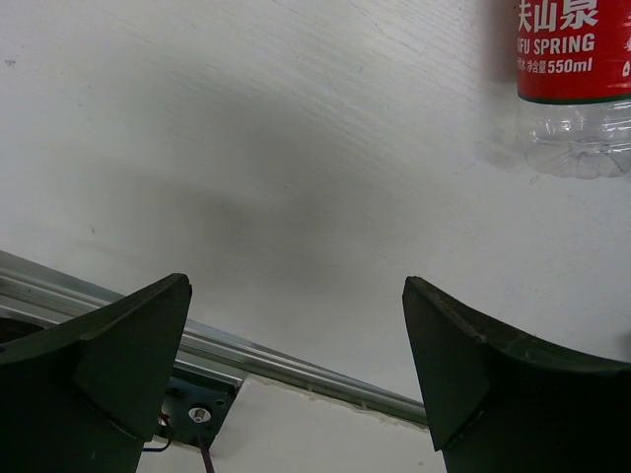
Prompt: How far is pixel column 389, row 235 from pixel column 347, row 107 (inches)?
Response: It comes to 3.4 in.

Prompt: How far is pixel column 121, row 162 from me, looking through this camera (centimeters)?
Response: The depth is 23.3 cm.

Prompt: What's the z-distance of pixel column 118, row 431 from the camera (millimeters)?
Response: 96 mm from the camera.

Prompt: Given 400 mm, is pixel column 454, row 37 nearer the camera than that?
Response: yes

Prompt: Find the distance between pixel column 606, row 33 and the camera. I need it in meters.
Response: I'd say 0.140 m.

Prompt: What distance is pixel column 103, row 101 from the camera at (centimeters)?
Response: It's roughly 21.5 cm from the lens.

